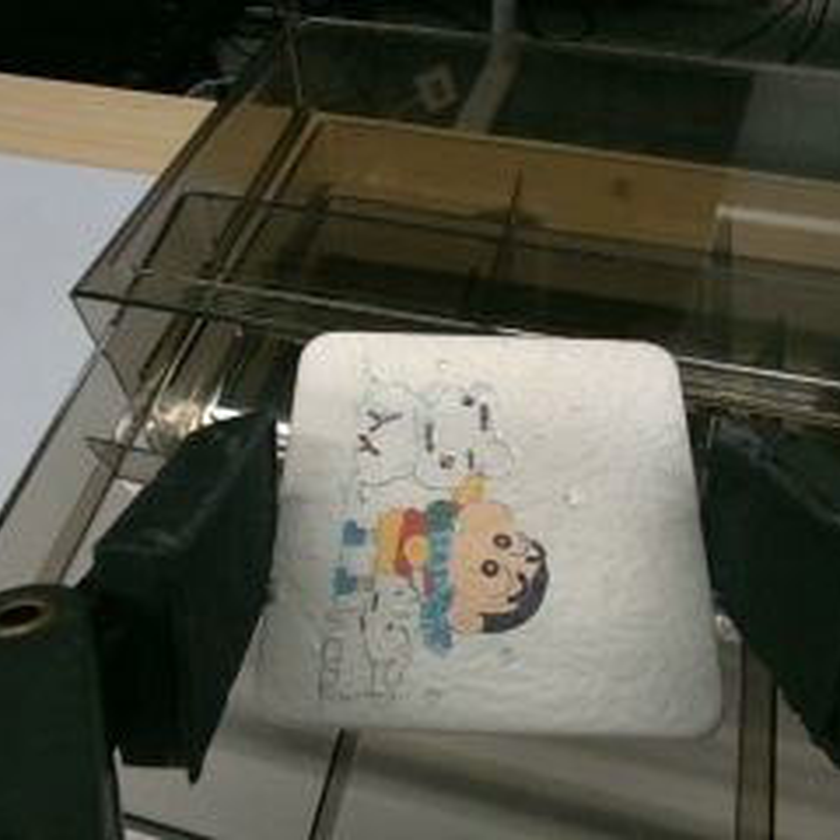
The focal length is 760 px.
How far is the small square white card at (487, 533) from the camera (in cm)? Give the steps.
True size ≈ 5.0 cm
Opposite edges: (282, 527), (702, 541)
Apparent size = √((702 - 282)² + (541 - 527)²) = 420 px
Distance = focal length · true size / apparent size = 760 · 5.0 / 420 = 9.0 cm
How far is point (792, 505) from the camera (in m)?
0.075
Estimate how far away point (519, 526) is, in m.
0.091
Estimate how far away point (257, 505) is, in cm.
8.5
